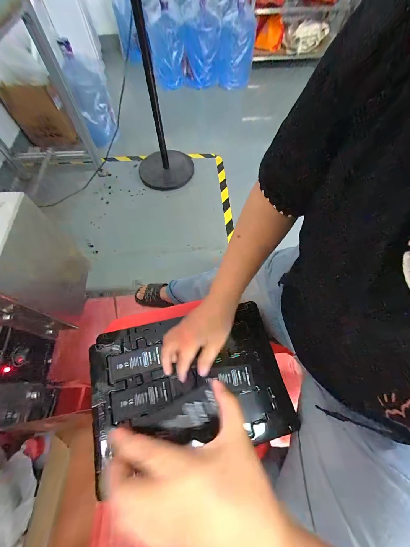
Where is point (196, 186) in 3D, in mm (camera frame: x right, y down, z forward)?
(-51, -539, 1352)

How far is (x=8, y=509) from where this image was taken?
0.443 metres

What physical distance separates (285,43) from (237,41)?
0.441 m

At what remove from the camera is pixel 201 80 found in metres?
1.777

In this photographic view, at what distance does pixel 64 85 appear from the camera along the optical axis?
1.184 meters

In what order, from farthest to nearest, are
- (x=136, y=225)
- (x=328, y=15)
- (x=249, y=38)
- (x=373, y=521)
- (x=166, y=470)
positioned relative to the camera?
1. (x=328, y=15)
2. (x=249, y=38)
3. (x=136, y=225)
4. (x=373, y=521)
5. (x=166, y=470)

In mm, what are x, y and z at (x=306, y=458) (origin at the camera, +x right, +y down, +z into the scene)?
(157, 288, 341)

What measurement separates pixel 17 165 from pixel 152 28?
3.496 ft

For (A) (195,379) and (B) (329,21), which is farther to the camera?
(B) (329,21)

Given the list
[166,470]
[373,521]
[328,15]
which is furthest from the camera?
[328,15]

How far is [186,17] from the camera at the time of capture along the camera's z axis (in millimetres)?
1415

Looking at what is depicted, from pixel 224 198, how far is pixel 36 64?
55.20 inches

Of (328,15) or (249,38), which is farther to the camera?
(328,15)

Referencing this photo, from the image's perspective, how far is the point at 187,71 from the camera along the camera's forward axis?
70.07 inches

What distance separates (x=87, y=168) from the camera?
1.356 metres

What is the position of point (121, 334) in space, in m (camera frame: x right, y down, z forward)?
(-0.166, 0.122, 0.437)

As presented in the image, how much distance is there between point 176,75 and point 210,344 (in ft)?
7.080

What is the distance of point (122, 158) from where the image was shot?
1429 millimetres

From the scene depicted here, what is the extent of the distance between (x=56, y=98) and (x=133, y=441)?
1.761 meters

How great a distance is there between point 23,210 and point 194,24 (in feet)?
5.312

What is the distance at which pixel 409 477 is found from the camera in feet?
0.877

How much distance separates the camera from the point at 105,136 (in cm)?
146.4
